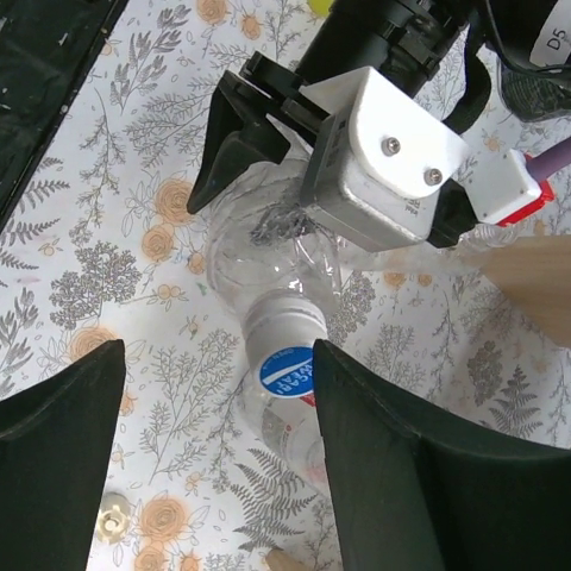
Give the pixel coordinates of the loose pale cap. 117,518
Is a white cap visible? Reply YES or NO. YES
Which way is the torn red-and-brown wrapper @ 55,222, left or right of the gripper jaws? not in frame
